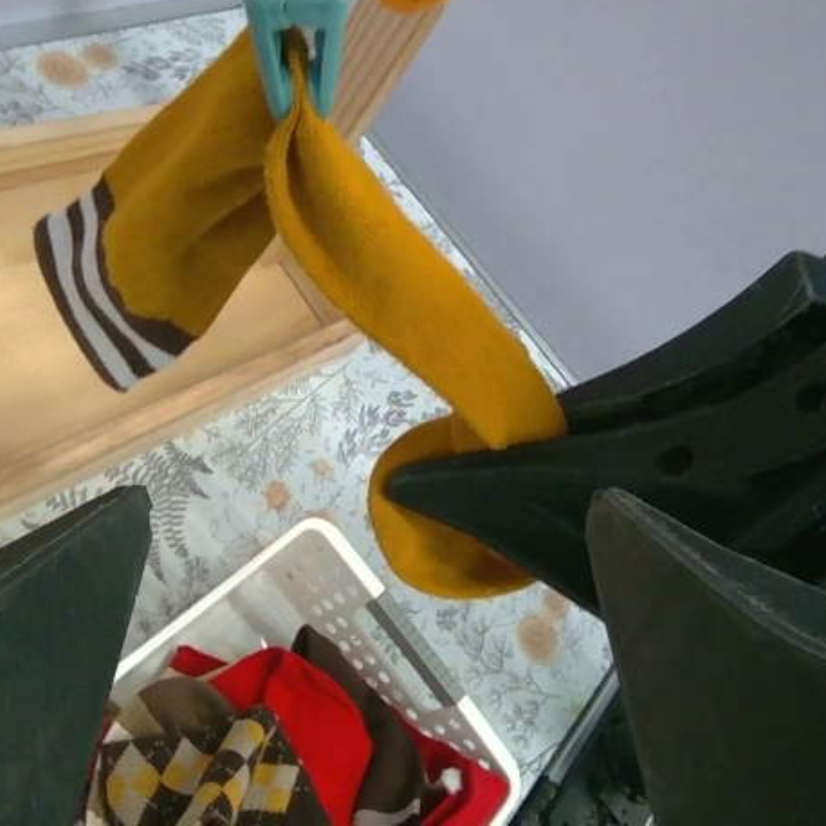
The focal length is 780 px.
Operator: Is the basket at (305, 583) left or right of the gripper, and by how much? Use inches. Round it.
Robot: Left: 2 in.
Operator: State whether the teal clip at (294, 0) appears left or right of the gripper.
Robot: Left.
Operator: How far is it, along the gripper's heading, from the fingertips to the basket at (305, 583)? Use inches. Round it.
Robot: 6 in.
Operator: How far does the camera sit from the teal clip at (294, 0)? Use inches. Round it.
Robot: 6 in.
